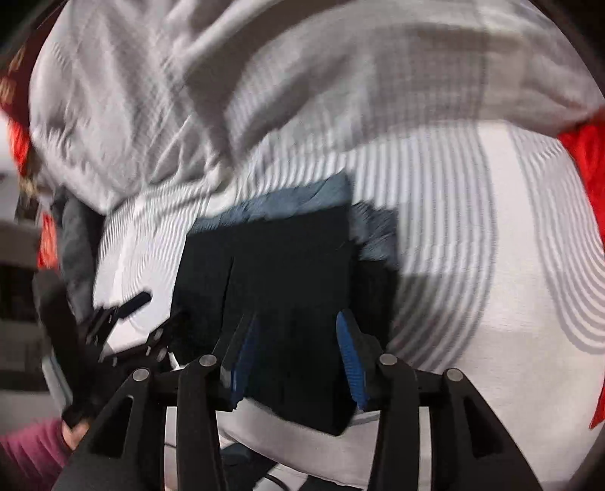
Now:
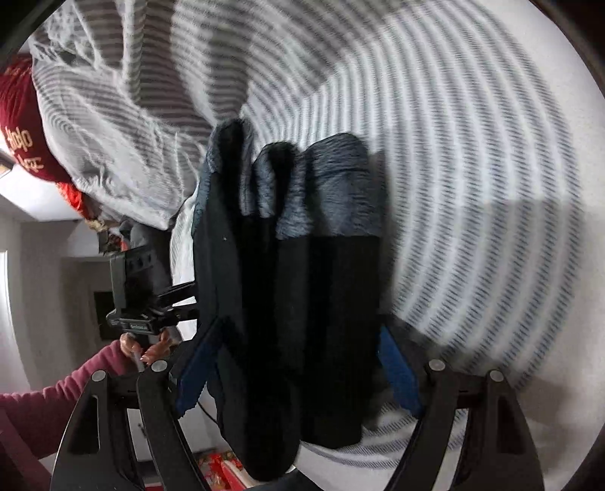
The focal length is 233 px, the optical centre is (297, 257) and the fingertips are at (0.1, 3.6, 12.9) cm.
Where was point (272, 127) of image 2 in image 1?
[291, 161]
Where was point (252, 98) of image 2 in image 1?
[286, 129]
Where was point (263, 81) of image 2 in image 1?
[307, 123]
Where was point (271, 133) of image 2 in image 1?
[288, 166]
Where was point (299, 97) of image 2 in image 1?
[329, 149]
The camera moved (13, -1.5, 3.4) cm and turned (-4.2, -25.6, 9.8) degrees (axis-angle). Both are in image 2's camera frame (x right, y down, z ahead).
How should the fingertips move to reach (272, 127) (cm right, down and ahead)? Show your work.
Same point in image 1: (291, 161)
Lens distortion: significant, but it mostly cancels in the depth
Without the rotation = (291, 161) rotated by (4.2, 25.6, -9.8) degrees = (382, 125)
Disparity in x = 382 - 272 = 110 px
Pixels from centre = 382 - 297 = 85 px
Depth = (focal length * move right - pixels from centre * move ahead) / disparity = (233 * 13 - 85 * 3.4) / 110 = (3029 - 289) / 110 = 2740 / 110 = 24.9 cm
Right of the camera ~ -3.0 cm
Down from the camera ~ -15.7 cm
Offset = (right, down, depth) - fingertips = (-3.0, -15.7, 24.9) - (0.1, 3.6, 12.9) = (-3.1, -19.3, 12.0) cm
Between the fingers? no
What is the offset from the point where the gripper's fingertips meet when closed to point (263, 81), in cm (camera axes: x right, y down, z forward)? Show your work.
Same point in image 1: (307, 123)
Lens distortion: significant, but it mostly cancels in the depth
Without the rotation = (307, 123) rotated by (4.2, 25.6, -9.8) degrees = (394, 73)
Disparity in x = 394 - 263 = 131 px
Pixels from centre = 394 - 297 = 97 px
Depth = (focal length * move right - pixels from centre * move ahead) / disparity = (233 * 13 - 97 * 3.4) / 131 = (3029 - 329.8) / 131 = 2699.2 / 131 = 20.6 cm
Right of the camera ~ -3.8 cm
Down from the camera ~ -19.9 cm
Offset = (right, down, depth) - fingertips = (-3.8, -19.9, 20.6) - (0.1, 3.6, 12.9) = (-3.9, -23.5, 7.7) cm
Between the fingers? no
